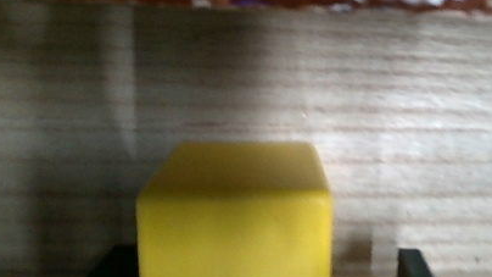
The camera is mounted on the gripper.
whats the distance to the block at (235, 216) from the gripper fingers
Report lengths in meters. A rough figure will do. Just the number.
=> 0.06
